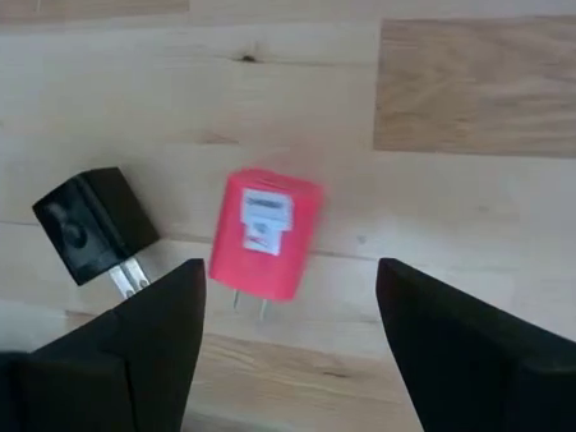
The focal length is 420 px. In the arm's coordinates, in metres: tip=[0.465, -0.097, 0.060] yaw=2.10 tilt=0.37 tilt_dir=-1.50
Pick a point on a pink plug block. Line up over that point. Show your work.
Pink plug block: pixel (272, 202)
Where the gripper would land: (332, 226)
Offset right in the image ~ -0.015 m
Offset up in the image ~ 0.014 m
Image right, in the arm's axes = (cos(yaw), sin(yaw)) = (cos(2.10), sin(2.10)) = (-0.505, 0.863)
Image up, in the arm's axes = (-sin(yaw), cos(yaw)) = (-0.863, -0.505)
Move = offset right * image right + offset up * image up = -0.015 * (-0.505, 0.863) + 0.014 * (-0.863, -0.505) = (-0.005, -0.020) m
Goal = tip + move = (0.465, -0.097) + (-0.005, -0.020) = (0.460, -0.117) m
Length of the move = sqrt((-0.005)**2 + (-0.020)**2) = 0.021 m
Lined up before moving (within 0.02 m)? 0.021 >= 0.02, so no
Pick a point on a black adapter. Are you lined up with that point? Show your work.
Black adapter: pixel (91, 215)
Where the gripper would land: (332, 226)
Offset right in the image ~ -0.087 m
Offset up in the image ~ 0.006 m
Image right, in the arm's axes = (cos(yaw), sin(yaw)) = (cos(2.10), sin(2.10)) = (-0.505, 0.863)
Image up, in the arm's axes = (-sin(yaw), cos(yaw)) = (-0.863, -0.505)
Move = offset right * image right + offset up * image up = -0.087 * (-0.505, 0.863) + 0.006 * (-0.863, -0.505) = (0.039, -0.078) m
Goal = tip + move = (0.465, -0.097) + (0.039, -0.078) = (0.504, -0.175) m
Length of the move = sqrt(0.039**2 + (-0.078)**2) = 0.087 m
Lined up (within 0.02 m)? 0.087 >= 0.02, so no
